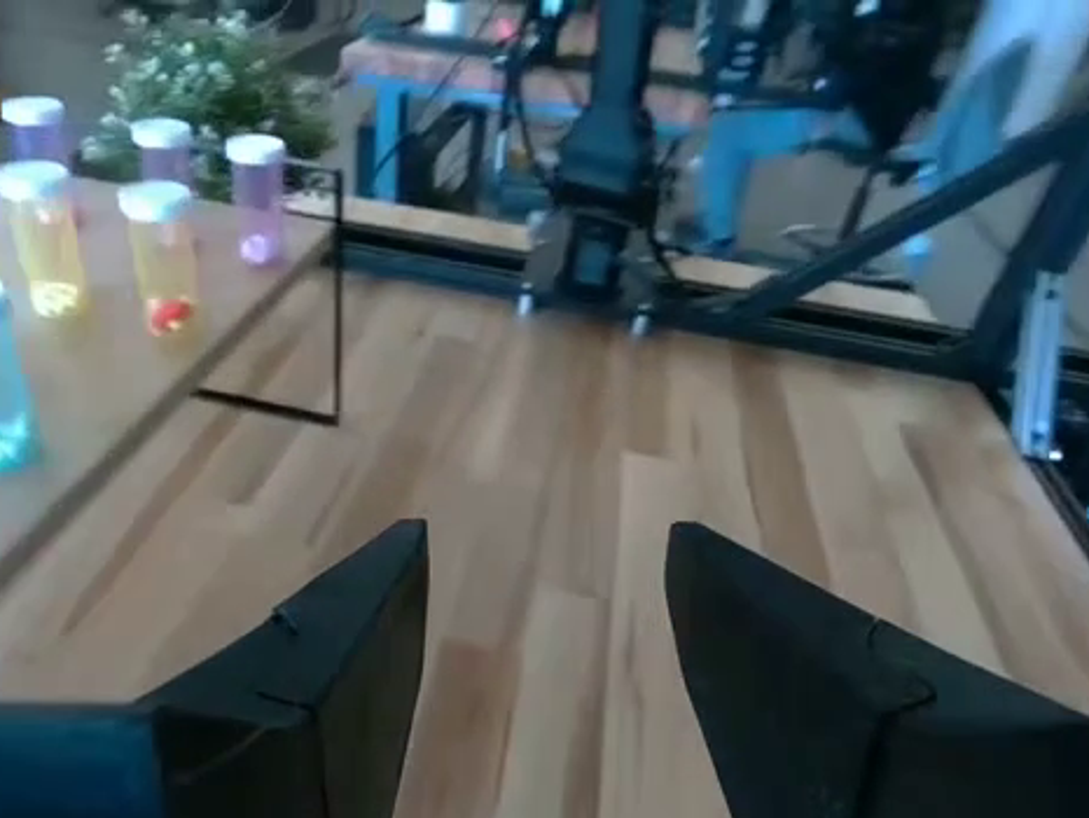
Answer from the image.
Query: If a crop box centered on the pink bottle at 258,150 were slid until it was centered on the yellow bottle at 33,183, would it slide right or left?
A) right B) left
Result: B)
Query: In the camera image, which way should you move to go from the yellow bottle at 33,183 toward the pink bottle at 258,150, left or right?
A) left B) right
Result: B)
